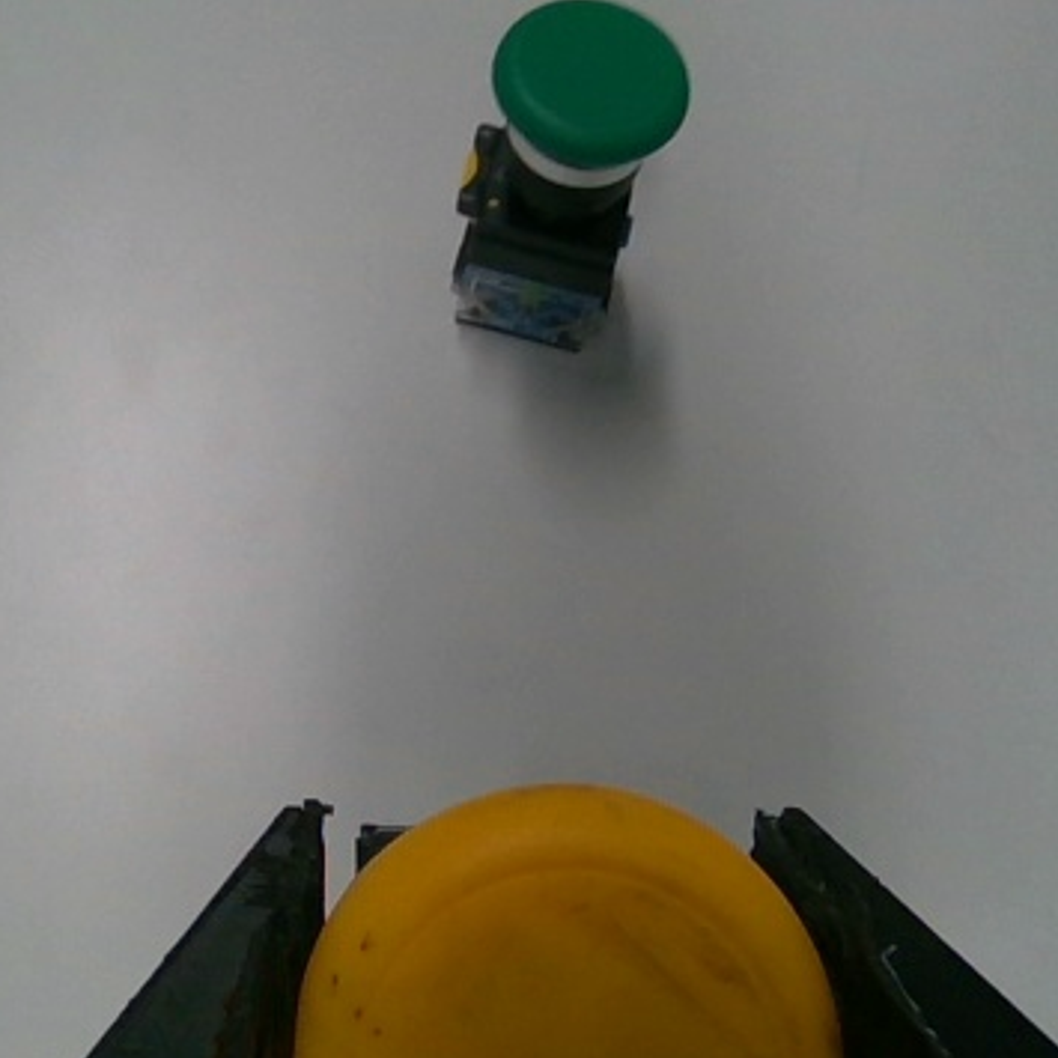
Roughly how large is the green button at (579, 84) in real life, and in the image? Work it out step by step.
Actual span ~ 3.6 cm
Opposite edges: (496, 84), (686, 84)
Apparent span = 686 - 496 = 190 px
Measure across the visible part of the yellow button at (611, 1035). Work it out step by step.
Actual span ~ 3.5 cm
Opposite edges: (299, 1035), (835, 1035)
Apparent span = 835 - 299 = 536 px
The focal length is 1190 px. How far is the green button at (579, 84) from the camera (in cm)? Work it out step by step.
Depth = focal length * actual span / apparent span = 1190 * 3.6 / 190 = 22.5 cm
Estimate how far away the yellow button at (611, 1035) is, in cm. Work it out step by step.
Depth = focal length * actual span / apparent span = 1190 * 3.5 / 536 = 7.8 cm
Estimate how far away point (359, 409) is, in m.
0.270
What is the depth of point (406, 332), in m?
0.278
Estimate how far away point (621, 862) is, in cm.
7.8
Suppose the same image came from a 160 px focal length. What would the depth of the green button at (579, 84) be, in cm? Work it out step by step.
Depth = focal length * actual span / apparent span = 160 * 3.6 / 190 = 3.0 cm
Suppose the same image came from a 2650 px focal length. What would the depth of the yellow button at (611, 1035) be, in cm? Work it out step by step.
Depth = focal length * actual span / apparent span = 2650 * 3.5 / 536 = 17.3 cm
